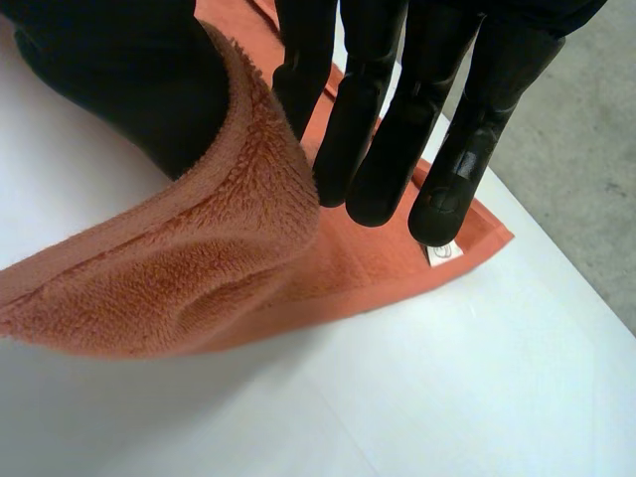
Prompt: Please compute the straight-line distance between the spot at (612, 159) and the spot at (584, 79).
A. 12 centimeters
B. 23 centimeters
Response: A.

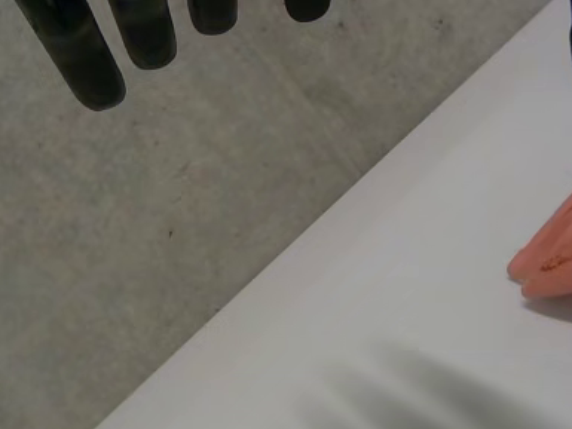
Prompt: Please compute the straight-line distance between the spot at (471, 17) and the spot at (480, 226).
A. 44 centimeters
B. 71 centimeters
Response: A.

